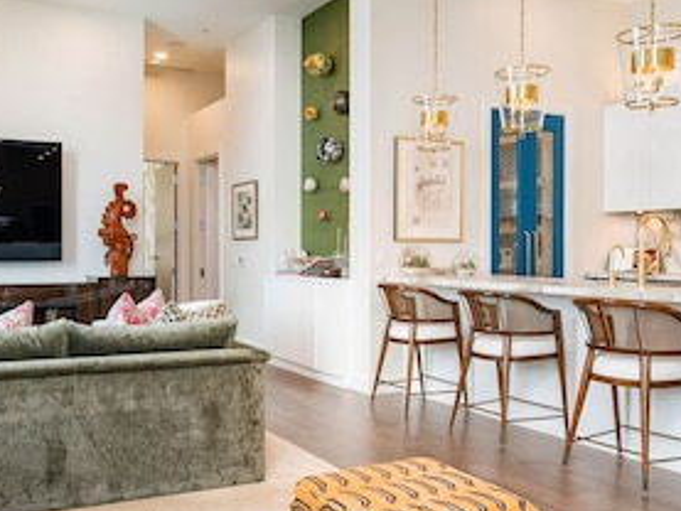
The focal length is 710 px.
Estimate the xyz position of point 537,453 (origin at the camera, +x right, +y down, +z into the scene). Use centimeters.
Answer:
(105, 108, 408)

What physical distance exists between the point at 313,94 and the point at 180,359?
14.4ft

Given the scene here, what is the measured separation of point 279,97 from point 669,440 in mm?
4734

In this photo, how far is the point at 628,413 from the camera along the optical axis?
423 centimetres

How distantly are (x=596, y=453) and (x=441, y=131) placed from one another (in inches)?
85.7

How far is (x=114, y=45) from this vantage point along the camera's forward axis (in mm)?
6980

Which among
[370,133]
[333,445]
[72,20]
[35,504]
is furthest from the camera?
[72,20]

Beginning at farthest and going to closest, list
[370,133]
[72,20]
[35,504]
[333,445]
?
[72,20] > [370,133] > [333,445] > [35,504]

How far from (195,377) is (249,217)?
443 cm

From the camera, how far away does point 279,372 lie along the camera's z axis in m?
6.47

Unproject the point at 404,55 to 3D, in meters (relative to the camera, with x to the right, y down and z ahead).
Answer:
(0.48, -1.62, 5.84)

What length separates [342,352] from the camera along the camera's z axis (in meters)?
5.82

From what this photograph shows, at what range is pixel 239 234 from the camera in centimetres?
783

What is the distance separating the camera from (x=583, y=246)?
22.4 ft

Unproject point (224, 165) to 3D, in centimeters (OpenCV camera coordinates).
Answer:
(-138, -105, 819)

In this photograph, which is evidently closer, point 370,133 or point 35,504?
point 35,504

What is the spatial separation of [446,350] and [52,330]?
322 centimetres

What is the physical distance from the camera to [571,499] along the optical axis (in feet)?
11.0

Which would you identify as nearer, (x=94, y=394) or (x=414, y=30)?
(x=94, y=394)

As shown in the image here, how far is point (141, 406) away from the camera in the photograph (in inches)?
124

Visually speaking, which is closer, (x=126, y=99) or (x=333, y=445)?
(x=333, y=445)

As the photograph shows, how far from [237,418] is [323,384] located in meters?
2.61

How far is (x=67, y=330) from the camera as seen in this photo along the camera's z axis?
3.06 meters
